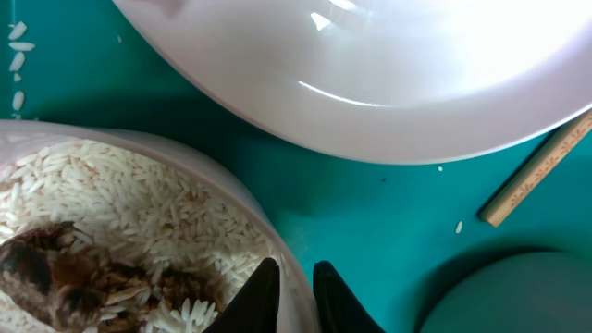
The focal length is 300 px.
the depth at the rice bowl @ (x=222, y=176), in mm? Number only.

100

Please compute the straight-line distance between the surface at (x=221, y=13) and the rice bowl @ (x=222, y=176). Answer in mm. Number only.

50

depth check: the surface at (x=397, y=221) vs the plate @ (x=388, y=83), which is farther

surface at (x=397, y=221)

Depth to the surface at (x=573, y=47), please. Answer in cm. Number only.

9.9

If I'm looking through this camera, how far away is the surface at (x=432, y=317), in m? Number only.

0.139

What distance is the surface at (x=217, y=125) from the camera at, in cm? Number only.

10.2

